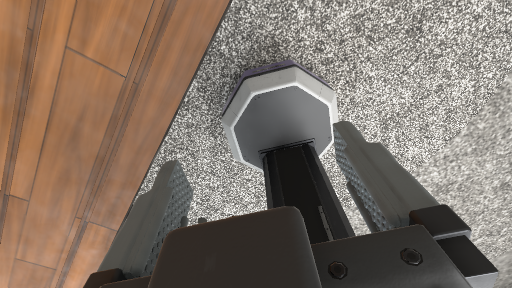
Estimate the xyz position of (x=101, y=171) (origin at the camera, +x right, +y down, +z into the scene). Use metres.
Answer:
(-0.295, 0.052, 0.480)

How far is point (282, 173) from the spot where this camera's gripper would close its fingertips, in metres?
0.784

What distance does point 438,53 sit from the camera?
45.72 inches

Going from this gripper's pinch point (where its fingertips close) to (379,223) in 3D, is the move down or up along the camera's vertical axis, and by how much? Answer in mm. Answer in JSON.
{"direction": "down", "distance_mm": 23}

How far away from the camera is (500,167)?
150.1 cm

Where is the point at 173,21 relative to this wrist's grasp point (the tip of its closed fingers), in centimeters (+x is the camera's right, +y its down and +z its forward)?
(-12.0, -18.6, 20.4)

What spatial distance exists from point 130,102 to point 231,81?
2.666 feet

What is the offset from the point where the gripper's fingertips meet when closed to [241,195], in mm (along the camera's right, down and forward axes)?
(-90, 304, 1376)

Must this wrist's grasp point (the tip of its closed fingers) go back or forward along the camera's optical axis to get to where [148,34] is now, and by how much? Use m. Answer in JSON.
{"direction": "forward", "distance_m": 0.211}

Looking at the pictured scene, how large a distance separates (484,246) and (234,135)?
6.911ft

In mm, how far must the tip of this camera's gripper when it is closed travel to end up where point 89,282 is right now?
100

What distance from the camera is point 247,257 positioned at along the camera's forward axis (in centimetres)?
4.6

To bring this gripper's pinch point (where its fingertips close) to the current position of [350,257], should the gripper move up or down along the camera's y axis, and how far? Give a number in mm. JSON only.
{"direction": "down", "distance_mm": 19}

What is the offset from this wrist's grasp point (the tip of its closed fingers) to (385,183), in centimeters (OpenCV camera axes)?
(4.8, 0.5, -6.1)

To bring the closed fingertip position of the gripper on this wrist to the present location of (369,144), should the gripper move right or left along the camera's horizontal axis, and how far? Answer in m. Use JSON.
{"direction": "right", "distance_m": 0.052}

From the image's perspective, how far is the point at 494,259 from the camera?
193.8cm

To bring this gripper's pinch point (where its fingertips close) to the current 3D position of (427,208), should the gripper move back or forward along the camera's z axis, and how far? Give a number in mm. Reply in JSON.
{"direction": "back", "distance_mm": 77}

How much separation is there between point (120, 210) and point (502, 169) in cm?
201.8

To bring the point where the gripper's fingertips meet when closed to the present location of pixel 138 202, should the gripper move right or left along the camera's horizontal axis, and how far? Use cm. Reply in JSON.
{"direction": "left", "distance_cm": 5.9}

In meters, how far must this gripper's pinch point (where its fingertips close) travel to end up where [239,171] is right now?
1.300
